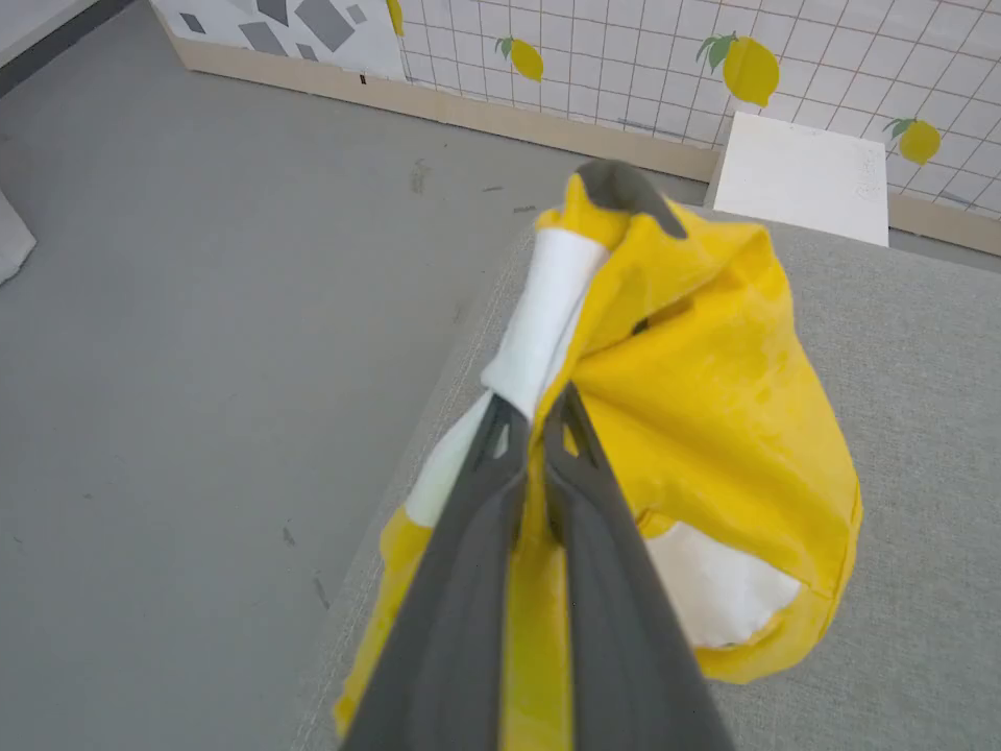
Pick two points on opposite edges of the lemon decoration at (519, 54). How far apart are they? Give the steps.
Real span: about 7.8 cm
Edges: (504, 39), (541, 76)
Span in the image = sqrt((541 - 504)^2 + (76 - 39)^2) = 52 px
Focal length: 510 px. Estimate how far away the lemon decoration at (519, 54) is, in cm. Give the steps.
Depth = focal length * real span / span in the image = 510 * 7.8 / 52 = 76.5 cm
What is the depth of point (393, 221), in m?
0.856
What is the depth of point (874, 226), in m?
0.637
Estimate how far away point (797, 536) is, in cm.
12.4
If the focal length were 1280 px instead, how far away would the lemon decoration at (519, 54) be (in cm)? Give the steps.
Depth = focal length * real span / span in the image = 1280 * 7.8 / 52 = 192.0 cm
